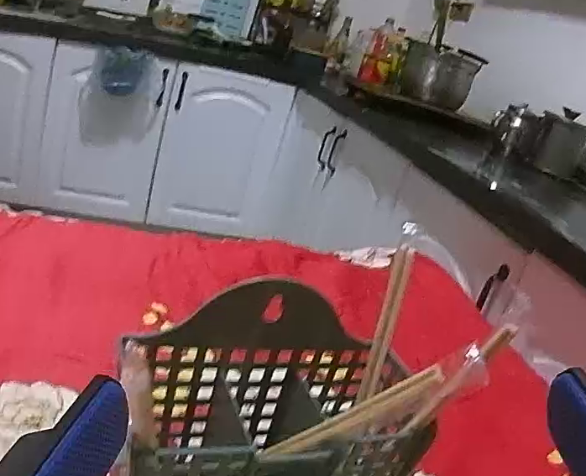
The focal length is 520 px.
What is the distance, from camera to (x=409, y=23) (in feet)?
6.999

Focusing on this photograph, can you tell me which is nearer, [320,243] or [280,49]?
[320,243]

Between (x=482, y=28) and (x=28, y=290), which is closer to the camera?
(x=28, y=290)

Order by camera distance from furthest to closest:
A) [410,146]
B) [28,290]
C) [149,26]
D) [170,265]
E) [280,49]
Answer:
[280,49] > [149,26] > [410,146] > [170,265] > [28,290]

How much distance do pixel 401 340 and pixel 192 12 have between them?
1.855 m

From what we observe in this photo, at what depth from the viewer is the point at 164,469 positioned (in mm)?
224

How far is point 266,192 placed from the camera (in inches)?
72.37

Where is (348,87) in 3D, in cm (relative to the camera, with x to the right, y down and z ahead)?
(15.9, -44.0, 146.5)

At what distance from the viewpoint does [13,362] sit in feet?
1.190

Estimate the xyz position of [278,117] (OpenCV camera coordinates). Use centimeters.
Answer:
(-5.2, -40.8, 172.1)

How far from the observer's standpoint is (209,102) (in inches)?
64.61

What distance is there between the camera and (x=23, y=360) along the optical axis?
0.368 m

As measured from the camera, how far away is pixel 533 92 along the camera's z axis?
4.583 feet

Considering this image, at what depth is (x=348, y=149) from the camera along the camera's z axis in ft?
4.177

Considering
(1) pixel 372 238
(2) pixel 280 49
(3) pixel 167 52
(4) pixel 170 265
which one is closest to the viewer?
(4) pixel 170 265

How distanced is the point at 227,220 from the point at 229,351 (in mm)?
1584

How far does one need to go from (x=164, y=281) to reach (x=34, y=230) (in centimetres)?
17.9

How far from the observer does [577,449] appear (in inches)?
3.55

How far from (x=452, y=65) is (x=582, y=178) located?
18.90 inches

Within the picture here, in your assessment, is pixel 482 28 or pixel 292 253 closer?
pixel 292 253

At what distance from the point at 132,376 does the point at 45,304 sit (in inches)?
9.96

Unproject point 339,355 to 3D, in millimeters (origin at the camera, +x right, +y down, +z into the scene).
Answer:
(29, 76, 327)

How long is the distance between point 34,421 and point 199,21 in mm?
1811
